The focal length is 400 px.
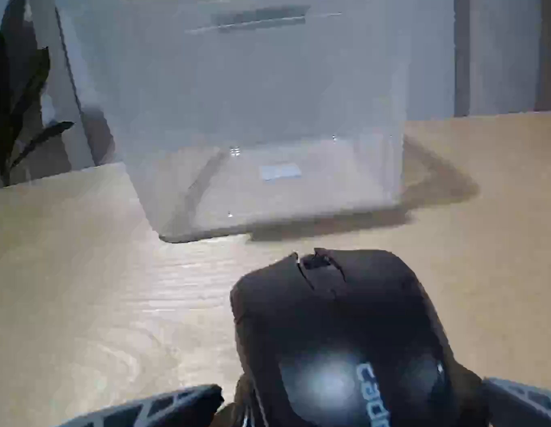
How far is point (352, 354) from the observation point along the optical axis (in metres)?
0.079

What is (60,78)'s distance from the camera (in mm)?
1378

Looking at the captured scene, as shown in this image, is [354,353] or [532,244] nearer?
[354,353]

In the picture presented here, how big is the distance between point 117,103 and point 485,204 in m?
0.223

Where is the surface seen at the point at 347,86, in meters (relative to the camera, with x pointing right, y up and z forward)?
(0.037, 0.070, 0.217)

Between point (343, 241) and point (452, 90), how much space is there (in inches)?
51.38

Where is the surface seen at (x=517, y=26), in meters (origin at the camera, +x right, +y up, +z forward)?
(0.916, 0.765, 1.414)

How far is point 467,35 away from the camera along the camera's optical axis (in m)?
1.434

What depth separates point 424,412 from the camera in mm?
69

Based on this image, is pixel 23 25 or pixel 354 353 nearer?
pixel 354 353

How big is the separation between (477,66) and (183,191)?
1.584m

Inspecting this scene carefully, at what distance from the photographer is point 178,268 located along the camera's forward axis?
22.4 centimetres

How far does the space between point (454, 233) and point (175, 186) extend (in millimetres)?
164

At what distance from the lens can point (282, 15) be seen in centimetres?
20.1

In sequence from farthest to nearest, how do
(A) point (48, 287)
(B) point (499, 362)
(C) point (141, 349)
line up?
(A) point (48, 287)
(C) point (141, 349)
(B) point (499, 362)

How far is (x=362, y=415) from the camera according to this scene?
68 millimetres

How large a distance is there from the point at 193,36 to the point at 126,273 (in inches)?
5.10

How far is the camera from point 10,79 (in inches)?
46.96

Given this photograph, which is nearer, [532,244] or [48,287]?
[532,244]

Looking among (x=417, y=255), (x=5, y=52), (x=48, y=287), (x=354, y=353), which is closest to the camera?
(x=354, y=353)

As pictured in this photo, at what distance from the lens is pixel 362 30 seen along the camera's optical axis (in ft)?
0.670

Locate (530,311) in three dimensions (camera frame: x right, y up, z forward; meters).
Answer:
(0.098, -0.036, 0.134)

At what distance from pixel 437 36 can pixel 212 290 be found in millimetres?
1349
